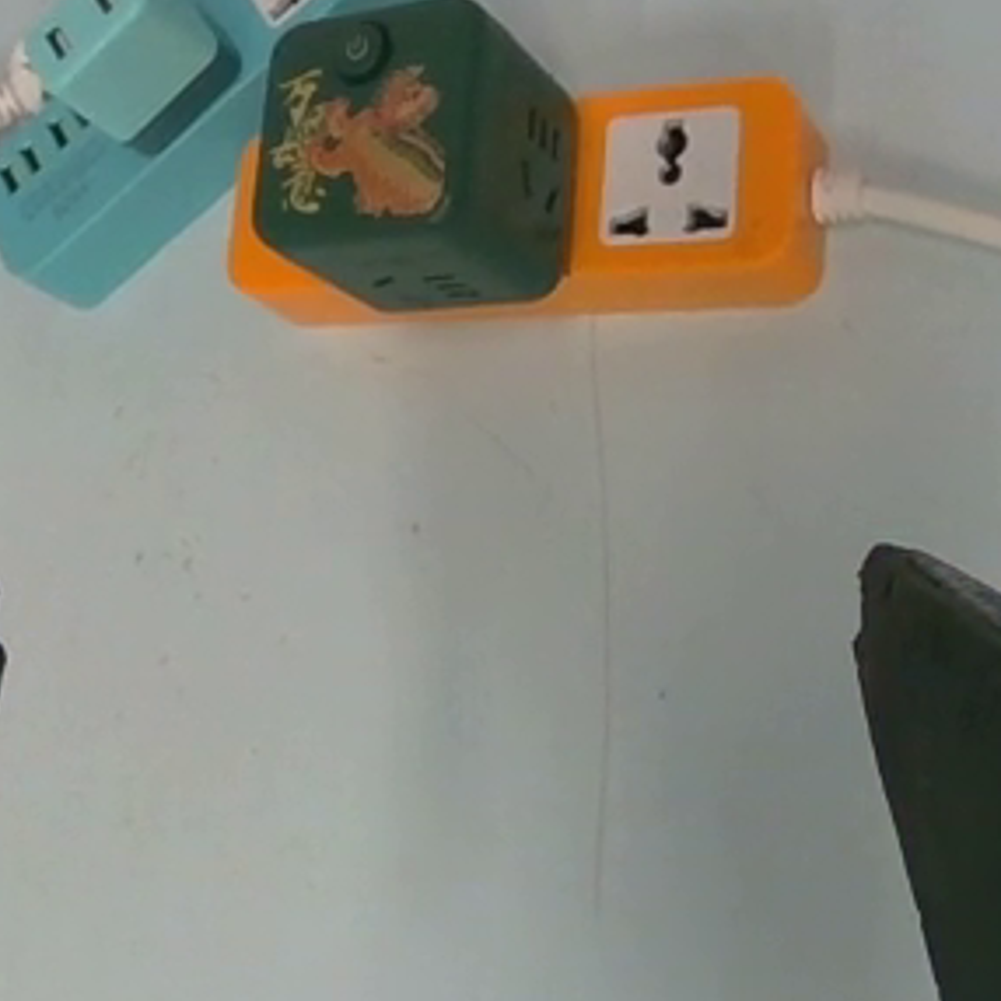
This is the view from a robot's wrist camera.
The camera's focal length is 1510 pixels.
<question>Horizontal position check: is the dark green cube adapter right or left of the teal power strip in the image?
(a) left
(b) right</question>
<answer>b</answer>
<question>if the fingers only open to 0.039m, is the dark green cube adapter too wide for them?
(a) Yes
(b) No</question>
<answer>a</answer>
